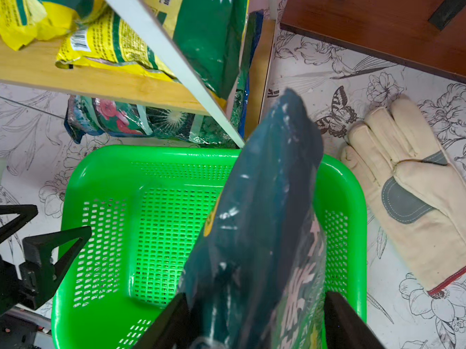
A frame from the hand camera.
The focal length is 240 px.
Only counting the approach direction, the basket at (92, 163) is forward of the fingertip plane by 22 centimeters.
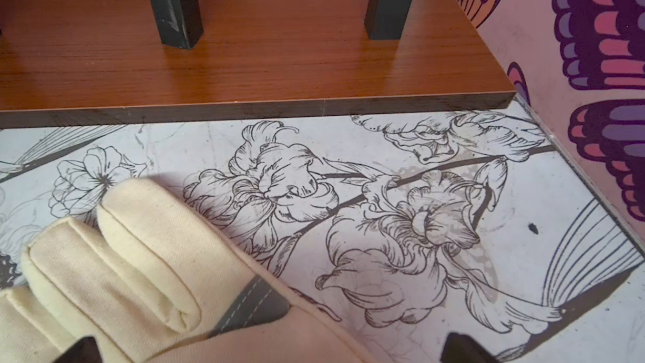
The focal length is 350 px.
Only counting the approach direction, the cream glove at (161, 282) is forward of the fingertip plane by 6 centimeters.
